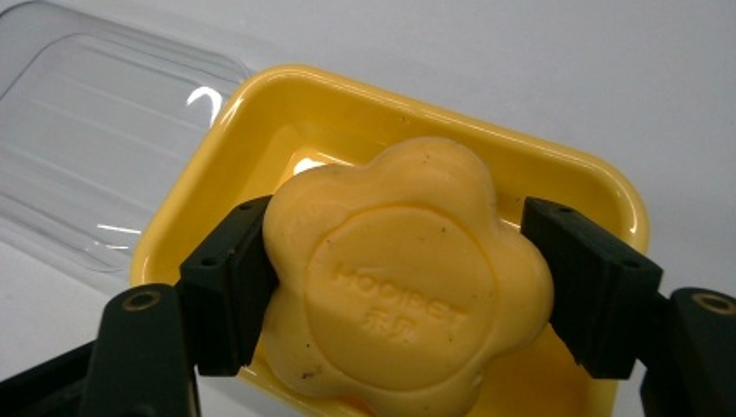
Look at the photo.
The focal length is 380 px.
What's the as-the-crow-flies distance from the spot at <565, 181> to the yellow dish seen at <261, 112>? approximately 9.9 cm
ok so the spot at <426, 21> and the yellow dish seen at <261, 112>, which one is further away from the camera in this shot the spot at <426, 21>
The spot at <361, 318>: less than 3.1 cm from camera? no
